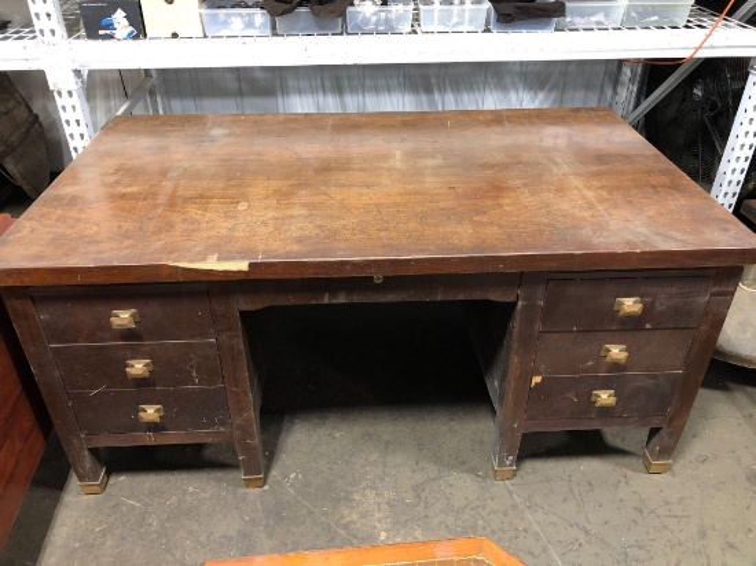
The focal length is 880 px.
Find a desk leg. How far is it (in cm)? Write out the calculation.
Pixel: (516, 375)
Endpoints: (499, 477), (532, 274)
Size in pixels = √((532 − 499)² + (477 − 274)²) = 206 px
Physical size ≈ 56.4 cm
Distance from the camera = focal length × physical size ÷ size in pixels = 880 × 56.4 ÷ 206 = 240.9 cm
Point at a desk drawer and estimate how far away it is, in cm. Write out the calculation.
Pixel: (106, 300)
Endpoints: (37, 312), (210, 315)
Size in pixels = √((210 − 37)² + (315 − 312)²) = 173 px
Physical size ≈ 43.9 cm
Distance from the camera = focal length × physical size ÷ size in pixels = 880 × 43.9 ÷ 173 = 223.3 cm
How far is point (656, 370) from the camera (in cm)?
241.6
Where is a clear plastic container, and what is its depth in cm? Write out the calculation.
Pixel: (307, 24)
Endpoints: (276, 22), (340, 25)
Size in pixels = √((340 − 276)² + (25 − 22)²) = 64 px
Physical size ≈ 19.7 cm
Distance from the camera = focal length × physical size ÷ size in pixels = 880 × 19.7 ÷ 64 = 270.9 cm
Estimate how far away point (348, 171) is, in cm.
250.5
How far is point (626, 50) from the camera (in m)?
2.738
